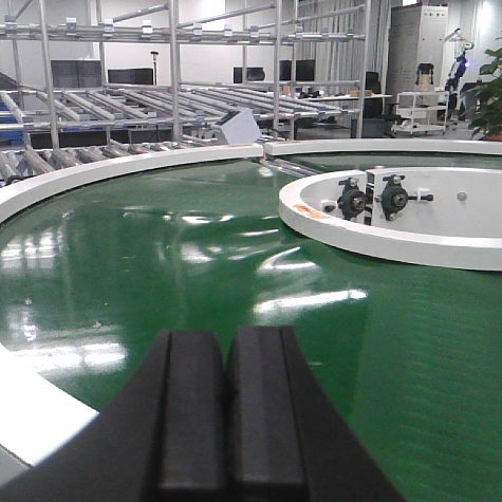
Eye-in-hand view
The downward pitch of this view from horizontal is 19 degrees.
